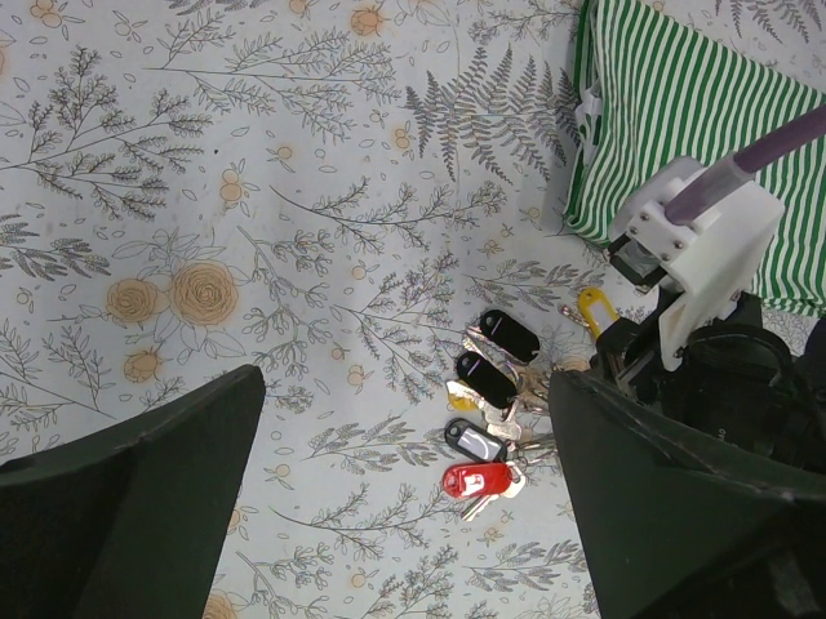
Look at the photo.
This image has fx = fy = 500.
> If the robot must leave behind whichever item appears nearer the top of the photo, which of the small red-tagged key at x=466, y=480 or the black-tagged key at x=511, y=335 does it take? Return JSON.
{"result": "the small red-tagged key"}
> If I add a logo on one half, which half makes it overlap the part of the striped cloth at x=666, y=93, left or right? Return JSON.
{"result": "right"}
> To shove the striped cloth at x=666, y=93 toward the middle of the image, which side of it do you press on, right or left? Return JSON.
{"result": "right"}
